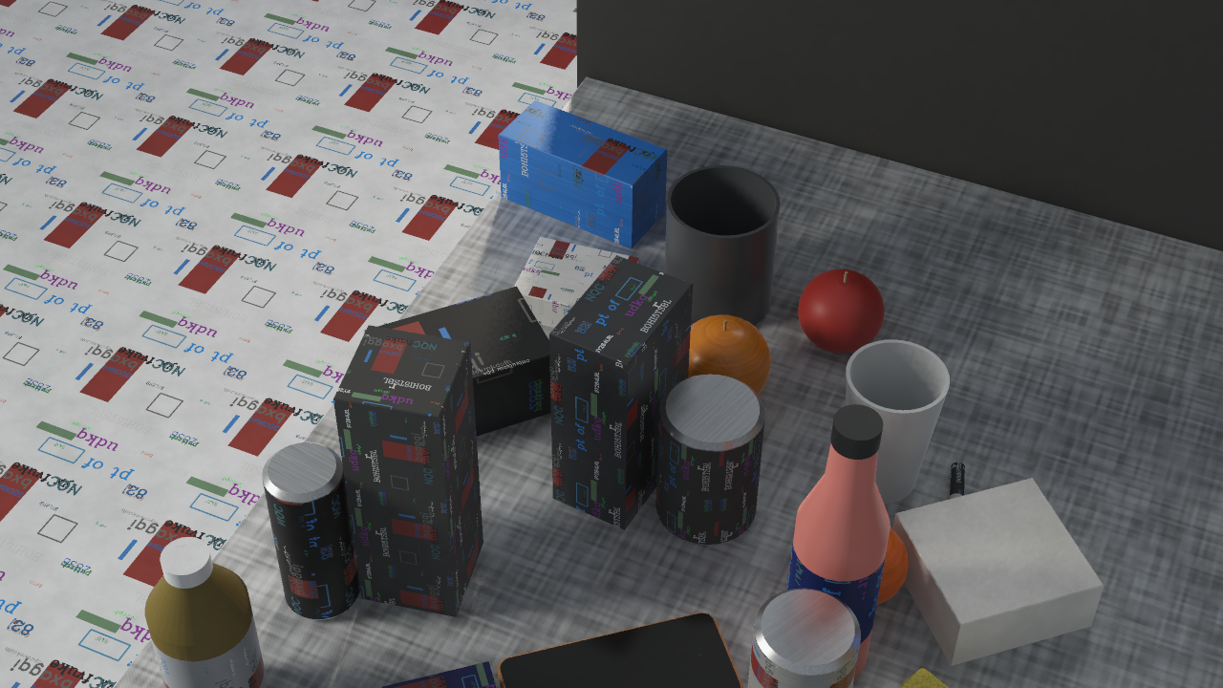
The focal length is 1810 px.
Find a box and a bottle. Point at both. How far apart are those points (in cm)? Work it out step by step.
Box: pixel (583, 173), depth ~ 152.5 cm
Bottle: pixel (203, 622), depth ~ 111.7 cm
Gap in the image plane ~ 38.9 cm
Depth gap = 152.5 - 111.7 = 40.8 cm
Total distance = sqrt(gap in the image plane**2 + depth gap**2) = sqrt(38.9**2 + 40.8**2) = 56.4 cm
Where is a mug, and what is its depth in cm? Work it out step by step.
Pixel: (723, 260)
Edge pixels: (719, 314), (724, 165)
Size in the image = sqrt((724 - 719)**2 + (314 - 165)**2) = 149 px
Actual size ~ 12.2 cm
Depth = focal length * actual size / size in the image = 1810 * 12.2 / 149 = 148.2 cm
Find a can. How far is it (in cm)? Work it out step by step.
Pixel: (311, 529)
Edge pixels: (273, 536), (351, 525)
Size in the image = sqrt((351 - 273)**2 + (536 - 525)**2) = 79 px
Actual size ~ 5.2 cm
Depth = focal length * actual size / size in the image = 1810 * 5.2 / 79 = 119.1 cm
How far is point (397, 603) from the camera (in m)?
1.28
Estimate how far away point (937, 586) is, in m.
1.24
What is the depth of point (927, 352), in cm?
131.0
